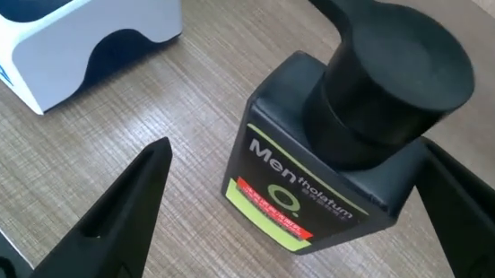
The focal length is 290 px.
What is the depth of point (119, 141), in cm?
18.3
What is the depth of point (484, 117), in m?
0.269
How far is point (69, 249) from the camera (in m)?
0.068
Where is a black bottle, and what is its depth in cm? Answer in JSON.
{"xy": [290, 193], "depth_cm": 12.1}
